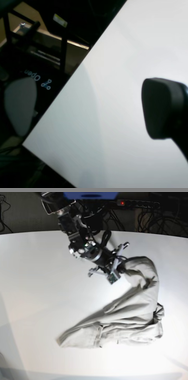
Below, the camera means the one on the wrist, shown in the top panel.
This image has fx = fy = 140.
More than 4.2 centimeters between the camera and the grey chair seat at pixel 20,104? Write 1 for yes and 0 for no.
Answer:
1
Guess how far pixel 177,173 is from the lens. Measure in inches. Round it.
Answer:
about 8 inches
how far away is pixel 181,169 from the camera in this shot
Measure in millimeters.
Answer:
about 200 millimeters
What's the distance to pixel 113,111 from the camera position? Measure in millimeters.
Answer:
about 253 millimeters
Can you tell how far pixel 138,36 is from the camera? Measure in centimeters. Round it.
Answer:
about 33 centimeters
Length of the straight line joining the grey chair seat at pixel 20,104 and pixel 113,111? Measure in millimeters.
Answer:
about 192 millimeters
